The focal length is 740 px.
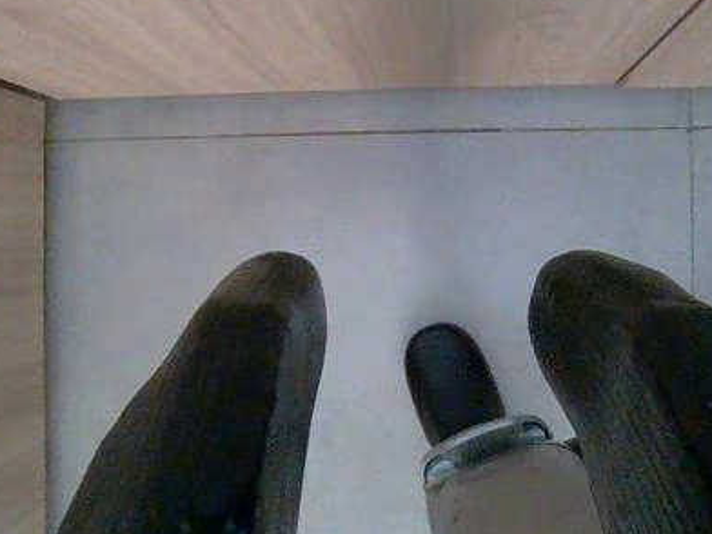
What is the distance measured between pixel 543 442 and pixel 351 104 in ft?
1.30

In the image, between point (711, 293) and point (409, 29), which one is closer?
point (409, 29)

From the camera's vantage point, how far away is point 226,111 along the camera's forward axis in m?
0.67

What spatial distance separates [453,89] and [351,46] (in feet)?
0.62

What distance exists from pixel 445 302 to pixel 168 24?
1.132 ft

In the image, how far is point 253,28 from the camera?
0.44 m

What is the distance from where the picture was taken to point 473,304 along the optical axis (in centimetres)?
65.7

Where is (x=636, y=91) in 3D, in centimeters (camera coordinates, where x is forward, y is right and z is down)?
(62.6, 24.4, -15.2)

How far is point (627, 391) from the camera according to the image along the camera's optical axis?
7.2 centimetres

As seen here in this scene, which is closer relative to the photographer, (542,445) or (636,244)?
(542,445)

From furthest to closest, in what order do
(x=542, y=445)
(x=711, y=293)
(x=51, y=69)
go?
(x=711, y=293) → (x=51, y=69) → (x=542, y=445)

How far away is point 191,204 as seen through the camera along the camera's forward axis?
680mm

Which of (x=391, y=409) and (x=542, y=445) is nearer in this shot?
(x=542, y=445)

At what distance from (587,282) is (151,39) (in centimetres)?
42.9

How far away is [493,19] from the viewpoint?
417 millimetres

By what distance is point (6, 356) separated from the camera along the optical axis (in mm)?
628

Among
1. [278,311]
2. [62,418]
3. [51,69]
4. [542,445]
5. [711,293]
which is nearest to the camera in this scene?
[278,311]

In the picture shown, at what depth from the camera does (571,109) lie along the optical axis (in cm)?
63.2

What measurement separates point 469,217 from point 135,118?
1.041ft

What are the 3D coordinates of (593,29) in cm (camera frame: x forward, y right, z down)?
(43.5, 14.3, -14.3)

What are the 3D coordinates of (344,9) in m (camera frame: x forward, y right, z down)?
(0.400, -0.006, -0.141)

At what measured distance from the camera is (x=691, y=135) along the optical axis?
623 mm

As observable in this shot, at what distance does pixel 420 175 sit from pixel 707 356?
593 mm
